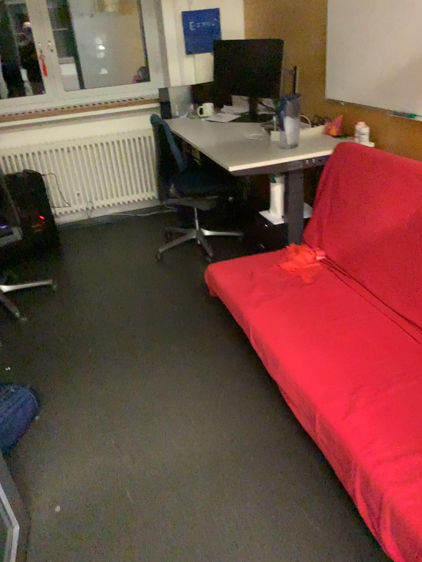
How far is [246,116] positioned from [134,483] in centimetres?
257

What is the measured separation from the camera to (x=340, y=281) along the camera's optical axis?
2139 millimetres

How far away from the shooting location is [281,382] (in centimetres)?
167

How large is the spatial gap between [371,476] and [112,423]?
113 centimetres

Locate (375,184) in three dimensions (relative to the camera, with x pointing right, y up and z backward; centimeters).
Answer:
(72, 39, -204)

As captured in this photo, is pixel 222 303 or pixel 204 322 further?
pixel 204 322

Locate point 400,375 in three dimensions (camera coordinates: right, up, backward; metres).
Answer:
(0.63, -0.33, -1.55)

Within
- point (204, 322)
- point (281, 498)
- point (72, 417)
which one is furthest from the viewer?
point (204, 322)

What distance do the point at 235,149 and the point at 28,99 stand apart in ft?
6.88

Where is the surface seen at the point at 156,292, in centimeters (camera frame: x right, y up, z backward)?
(-34, -11, -296)

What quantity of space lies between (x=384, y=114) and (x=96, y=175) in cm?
249

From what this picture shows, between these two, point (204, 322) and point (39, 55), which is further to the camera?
point (39, 55)

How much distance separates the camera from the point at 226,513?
1562 millimetres

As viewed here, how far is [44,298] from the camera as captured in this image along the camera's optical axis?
3010 millimetres

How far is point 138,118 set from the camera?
406 centimetres

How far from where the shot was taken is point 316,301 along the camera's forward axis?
1981 millimetres

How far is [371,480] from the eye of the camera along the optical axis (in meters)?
1.22

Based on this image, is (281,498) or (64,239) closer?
(281,498)

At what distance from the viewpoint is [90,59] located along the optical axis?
3.80 meters

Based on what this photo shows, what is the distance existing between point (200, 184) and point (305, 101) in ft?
2.93

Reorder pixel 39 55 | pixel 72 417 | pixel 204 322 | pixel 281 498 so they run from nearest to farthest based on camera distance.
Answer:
1. pixel 281 498
2. pixel 72 417
3. pixel 204 322
4. pixel 39 55

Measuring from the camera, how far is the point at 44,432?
1953 mm

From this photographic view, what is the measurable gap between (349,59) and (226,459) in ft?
6.97
